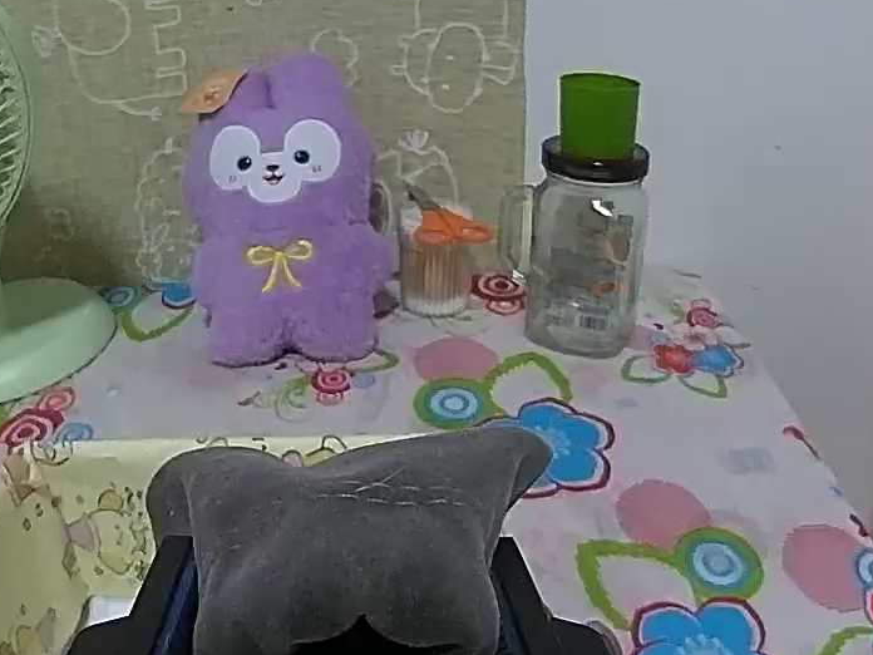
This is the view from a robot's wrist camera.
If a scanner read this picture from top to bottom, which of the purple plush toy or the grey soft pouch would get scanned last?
the grey soft pouch
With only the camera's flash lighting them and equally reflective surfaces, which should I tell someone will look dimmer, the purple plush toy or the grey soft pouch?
the purple plush toy
